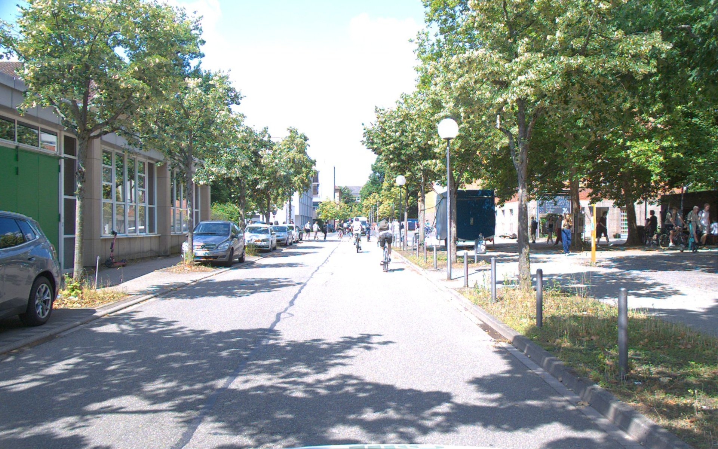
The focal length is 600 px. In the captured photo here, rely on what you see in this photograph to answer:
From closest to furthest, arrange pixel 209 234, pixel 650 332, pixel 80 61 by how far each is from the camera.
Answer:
pixel 650 332 → pixel 80 61 → pixel 209 234

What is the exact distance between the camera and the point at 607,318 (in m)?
8.56

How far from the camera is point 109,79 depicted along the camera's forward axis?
38.0 ft

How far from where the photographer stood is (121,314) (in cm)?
1066

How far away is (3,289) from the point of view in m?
8.06

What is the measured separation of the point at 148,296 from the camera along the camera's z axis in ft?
41.8

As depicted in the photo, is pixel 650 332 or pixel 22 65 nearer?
pixel 650 332

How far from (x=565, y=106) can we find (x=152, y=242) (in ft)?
65.6

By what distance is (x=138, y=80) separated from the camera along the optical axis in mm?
12153

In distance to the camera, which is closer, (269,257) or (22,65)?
(22,65)

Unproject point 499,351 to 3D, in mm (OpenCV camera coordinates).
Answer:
(1636, 1520, 7373)

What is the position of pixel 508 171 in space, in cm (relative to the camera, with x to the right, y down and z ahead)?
(709, -232, 2989)

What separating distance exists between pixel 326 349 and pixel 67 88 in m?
6.99

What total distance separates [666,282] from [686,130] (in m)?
19.8

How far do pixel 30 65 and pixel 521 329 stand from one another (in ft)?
29.9

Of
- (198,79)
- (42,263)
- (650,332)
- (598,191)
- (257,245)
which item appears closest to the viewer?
(650,332)

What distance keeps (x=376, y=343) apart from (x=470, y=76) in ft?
18.6

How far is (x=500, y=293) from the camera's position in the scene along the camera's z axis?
12066 millimetres

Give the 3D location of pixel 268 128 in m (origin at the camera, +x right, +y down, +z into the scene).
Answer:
(-4.77, -4.37, 30.01)

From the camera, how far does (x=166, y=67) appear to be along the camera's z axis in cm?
1222

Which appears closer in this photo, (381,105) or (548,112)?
(548,112)

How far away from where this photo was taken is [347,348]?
24.6ft

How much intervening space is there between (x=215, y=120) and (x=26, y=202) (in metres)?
6.11
